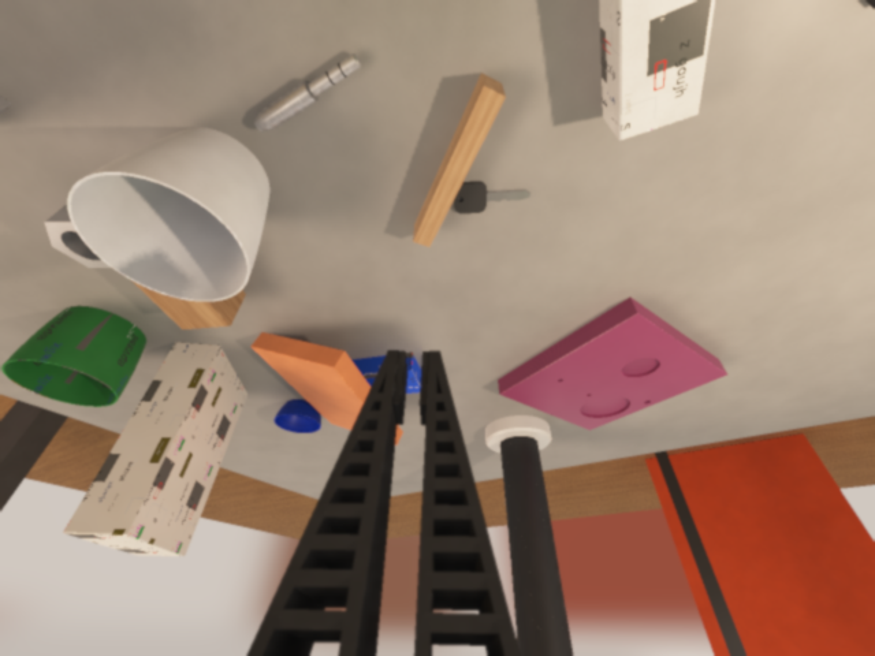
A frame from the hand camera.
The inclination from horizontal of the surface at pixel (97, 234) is 85°.
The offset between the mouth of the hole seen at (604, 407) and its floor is 4 mm.
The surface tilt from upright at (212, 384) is 0°.
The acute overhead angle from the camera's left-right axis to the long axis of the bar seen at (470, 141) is 67°.
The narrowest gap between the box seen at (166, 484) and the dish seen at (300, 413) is 38 mm.
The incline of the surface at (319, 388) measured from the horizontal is 22°.
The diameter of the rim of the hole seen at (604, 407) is 55 mm.
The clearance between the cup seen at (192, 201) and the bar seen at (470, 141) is 92 mm.
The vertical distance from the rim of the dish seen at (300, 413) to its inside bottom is 20 mm.
